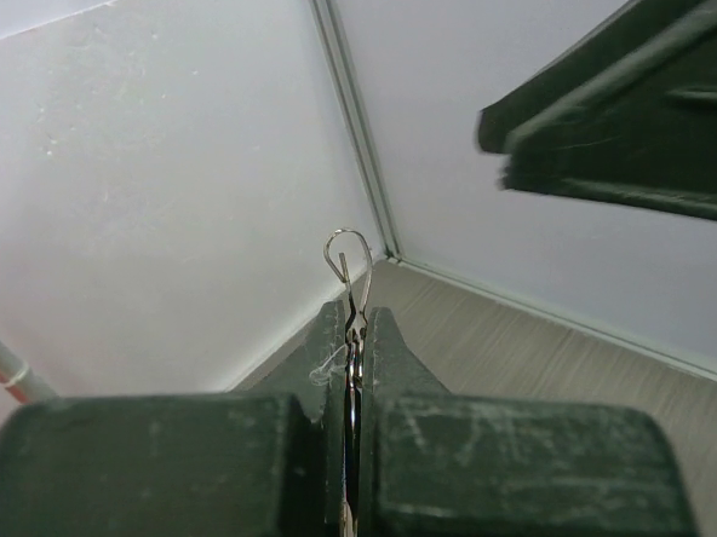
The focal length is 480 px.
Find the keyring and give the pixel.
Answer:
(348, 260)

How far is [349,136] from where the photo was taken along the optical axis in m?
0.867

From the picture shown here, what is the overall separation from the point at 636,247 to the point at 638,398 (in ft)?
0.643

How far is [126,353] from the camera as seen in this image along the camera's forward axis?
69.4cm

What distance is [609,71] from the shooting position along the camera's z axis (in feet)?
0.310

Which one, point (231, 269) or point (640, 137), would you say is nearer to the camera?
point (640, 137)

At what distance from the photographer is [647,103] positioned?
0.094m

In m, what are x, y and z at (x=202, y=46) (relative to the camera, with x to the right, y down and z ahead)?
(-0.213, -0.304, 0.640)

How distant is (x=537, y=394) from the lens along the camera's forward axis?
64.4 cm

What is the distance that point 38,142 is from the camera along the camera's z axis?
0.547 m

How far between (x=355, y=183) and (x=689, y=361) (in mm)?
605

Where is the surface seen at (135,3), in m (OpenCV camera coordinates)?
(-0.274, -0.326, 0.571)

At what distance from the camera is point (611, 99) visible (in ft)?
0.310

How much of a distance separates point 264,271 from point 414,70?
0.408 m

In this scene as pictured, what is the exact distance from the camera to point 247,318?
824 mm

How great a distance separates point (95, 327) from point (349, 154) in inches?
20.05

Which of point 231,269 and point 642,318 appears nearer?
point 642,318

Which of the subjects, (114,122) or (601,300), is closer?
(114,122)
